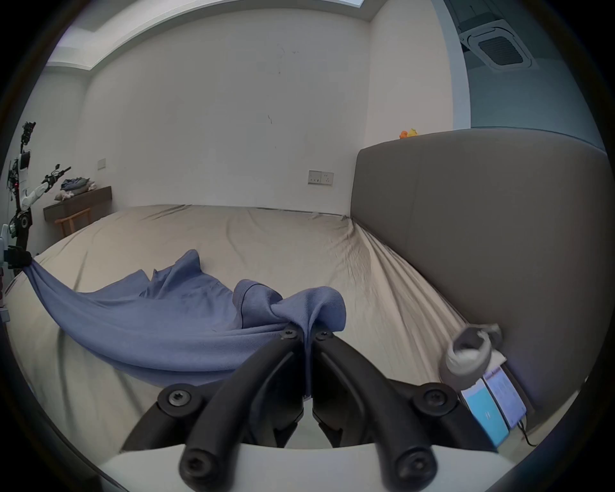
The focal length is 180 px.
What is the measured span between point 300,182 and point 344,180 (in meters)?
0.312

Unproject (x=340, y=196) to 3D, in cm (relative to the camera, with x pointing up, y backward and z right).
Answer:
(36.4, -128.4, 23.8)

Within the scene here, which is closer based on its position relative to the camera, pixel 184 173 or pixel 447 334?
pixel 447 334

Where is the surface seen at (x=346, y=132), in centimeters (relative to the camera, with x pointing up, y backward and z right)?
(80.4, -110.1, 27.6)

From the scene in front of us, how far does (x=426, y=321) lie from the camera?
1.142ft

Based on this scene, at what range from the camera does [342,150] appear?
1153mm

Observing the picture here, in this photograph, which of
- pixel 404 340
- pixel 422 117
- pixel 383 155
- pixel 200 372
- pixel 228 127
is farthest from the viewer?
pixel 228 127

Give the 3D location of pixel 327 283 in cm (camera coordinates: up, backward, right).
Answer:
(-10.0, -48.2, 5.4)

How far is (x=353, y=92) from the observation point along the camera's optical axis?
97.2cm

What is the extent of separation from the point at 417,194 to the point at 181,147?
1.498 meters

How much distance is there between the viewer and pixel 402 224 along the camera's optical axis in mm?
646

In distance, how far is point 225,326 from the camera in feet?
0.943

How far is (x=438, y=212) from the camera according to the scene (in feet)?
1.471

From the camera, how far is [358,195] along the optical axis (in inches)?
44.00

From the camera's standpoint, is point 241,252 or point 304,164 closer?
point 241,252

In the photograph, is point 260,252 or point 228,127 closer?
point 260,252

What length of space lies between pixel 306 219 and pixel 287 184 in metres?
0.340

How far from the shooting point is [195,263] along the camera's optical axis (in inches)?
17.09

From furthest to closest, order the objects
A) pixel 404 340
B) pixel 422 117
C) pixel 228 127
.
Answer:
pixel 228 127 > pixel 422 117 > pixel 404 340

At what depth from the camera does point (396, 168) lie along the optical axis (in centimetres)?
67.7

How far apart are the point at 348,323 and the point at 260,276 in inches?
10.29

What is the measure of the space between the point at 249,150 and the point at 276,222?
594 mm

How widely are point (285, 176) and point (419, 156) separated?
891 mm
